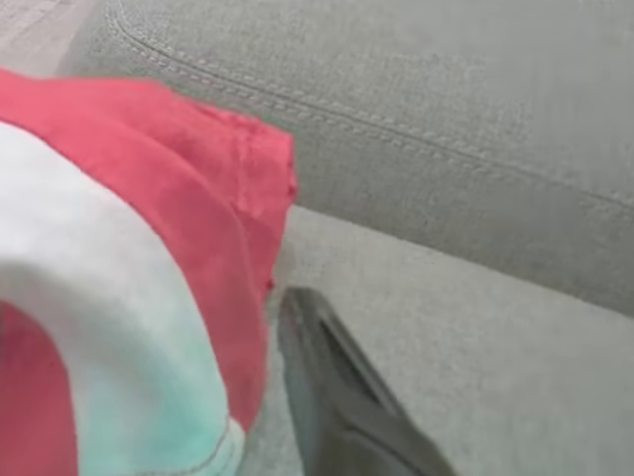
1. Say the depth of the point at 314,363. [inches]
The depth is 3.7 inches.
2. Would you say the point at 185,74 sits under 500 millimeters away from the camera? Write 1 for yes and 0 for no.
1
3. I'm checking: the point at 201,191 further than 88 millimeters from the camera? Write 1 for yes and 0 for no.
1
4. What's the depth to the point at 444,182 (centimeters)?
35.1 centimeters from the camera.
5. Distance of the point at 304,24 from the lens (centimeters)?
Close to 36.7 centimeters.
